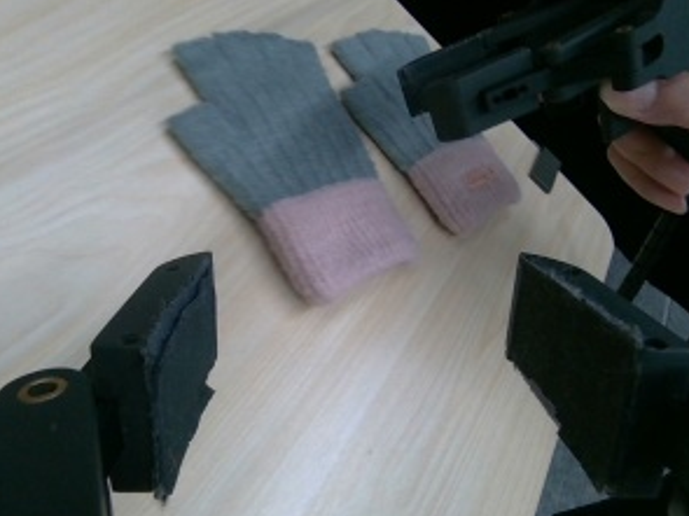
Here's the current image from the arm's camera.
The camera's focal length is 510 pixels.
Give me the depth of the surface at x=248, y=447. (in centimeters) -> 20.0 centimeters
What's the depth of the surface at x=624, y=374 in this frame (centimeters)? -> 7.1 centimeters
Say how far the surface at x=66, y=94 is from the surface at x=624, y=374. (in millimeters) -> 240 millimeters
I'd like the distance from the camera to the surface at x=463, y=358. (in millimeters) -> 279 millimeters
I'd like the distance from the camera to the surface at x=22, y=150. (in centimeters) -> 20.2 centimeters
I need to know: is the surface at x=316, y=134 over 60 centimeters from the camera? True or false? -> false
